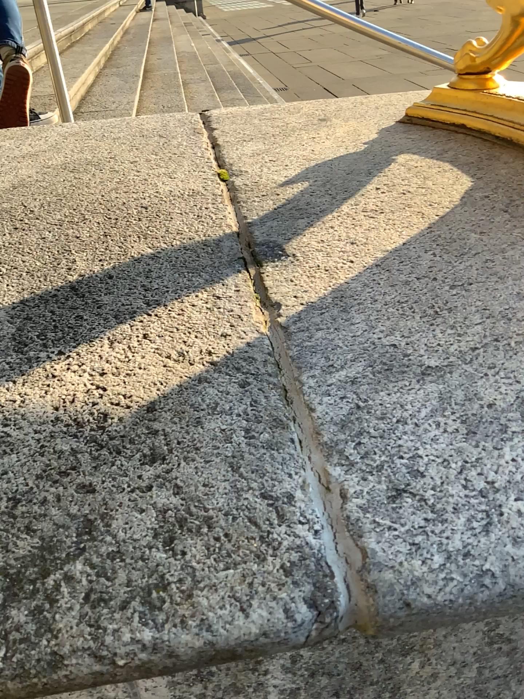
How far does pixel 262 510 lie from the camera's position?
15.3 inches

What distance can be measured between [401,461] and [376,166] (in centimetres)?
67

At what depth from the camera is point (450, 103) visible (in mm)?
1150

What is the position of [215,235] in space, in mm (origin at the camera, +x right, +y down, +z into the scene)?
(-59, -140, 754)

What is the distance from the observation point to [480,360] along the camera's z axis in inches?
20.0

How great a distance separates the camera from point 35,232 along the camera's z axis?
0.80m

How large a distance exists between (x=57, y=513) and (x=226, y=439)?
0.43 feet

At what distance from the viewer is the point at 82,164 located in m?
1.09

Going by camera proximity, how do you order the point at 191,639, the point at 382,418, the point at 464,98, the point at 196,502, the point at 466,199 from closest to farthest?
the point at 191,639, the point at 196,502, the point at 382,418, the point at 466,199, the point at 464,98

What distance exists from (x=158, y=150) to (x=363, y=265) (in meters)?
0.65

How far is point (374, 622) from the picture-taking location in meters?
0.34

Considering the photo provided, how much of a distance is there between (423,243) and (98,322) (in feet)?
1.29

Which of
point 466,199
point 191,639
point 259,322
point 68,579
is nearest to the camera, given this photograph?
point 191,639

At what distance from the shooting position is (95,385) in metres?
0.51

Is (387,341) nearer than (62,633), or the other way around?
(62,633)

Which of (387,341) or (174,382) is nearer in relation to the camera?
(174,382)

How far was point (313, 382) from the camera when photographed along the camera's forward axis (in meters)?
0.50

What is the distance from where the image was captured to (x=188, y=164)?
41.3 inches

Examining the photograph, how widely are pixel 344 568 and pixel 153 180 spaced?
77 cm

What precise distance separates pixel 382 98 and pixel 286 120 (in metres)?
0.32

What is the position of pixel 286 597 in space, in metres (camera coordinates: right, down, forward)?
(0.02, 0.15, 0.34)

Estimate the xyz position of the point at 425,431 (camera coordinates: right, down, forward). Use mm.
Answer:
(126, 68, 440)
